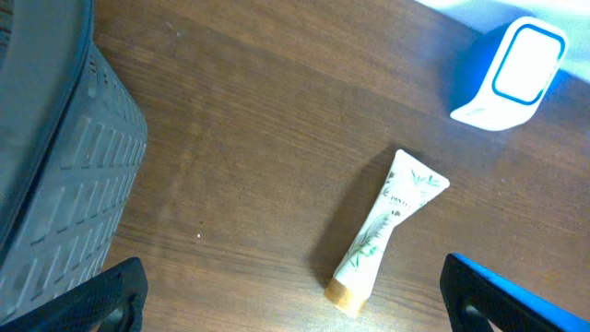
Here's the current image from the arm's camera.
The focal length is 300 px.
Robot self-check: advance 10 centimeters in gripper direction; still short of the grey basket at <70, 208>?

No

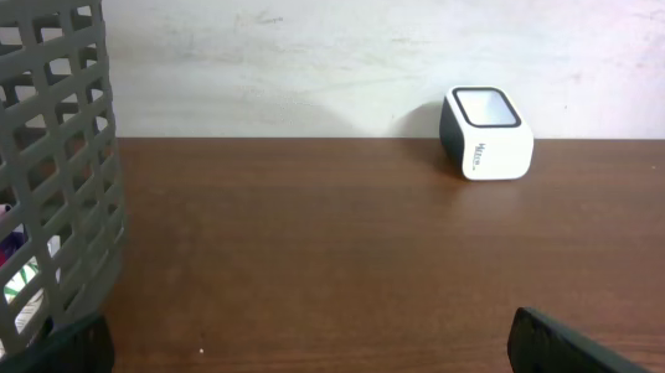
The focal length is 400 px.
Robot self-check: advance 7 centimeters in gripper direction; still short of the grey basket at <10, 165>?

Yes

